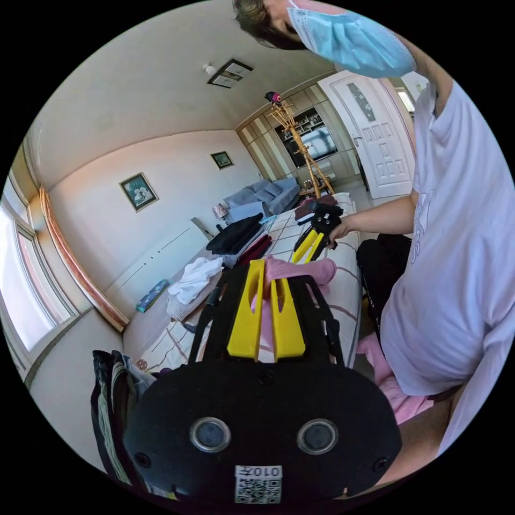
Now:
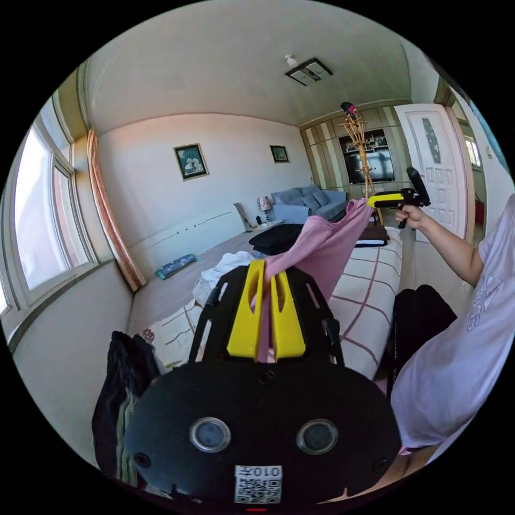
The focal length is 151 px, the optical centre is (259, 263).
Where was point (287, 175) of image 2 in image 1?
[234, 177]
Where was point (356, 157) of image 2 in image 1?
[294, 141]
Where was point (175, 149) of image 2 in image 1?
[121, 184]
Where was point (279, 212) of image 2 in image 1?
[236, 214]
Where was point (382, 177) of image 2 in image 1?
[327, 152]
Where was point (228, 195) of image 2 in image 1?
[183, 213]
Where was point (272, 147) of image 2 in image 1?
[213, 155]
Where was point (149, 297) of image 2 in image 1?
[136, 332]
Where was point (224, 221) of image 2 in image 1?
[186, 239]
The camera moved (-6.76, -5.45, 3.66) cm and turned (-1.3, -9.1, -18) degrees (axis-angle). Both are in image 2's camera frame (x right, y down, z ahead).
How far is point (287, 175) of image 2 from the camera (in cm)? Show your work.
Same point in image 1: (234, 177)
Lens distortion: too large to triangulate
Depth by eye ~ 320.9 cm
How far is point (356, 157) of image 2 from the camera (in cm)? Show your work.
Same point in image 1: (294, 141)
Lens distortion: too large to triangulate
Depth by eye ~ 279.4 cm
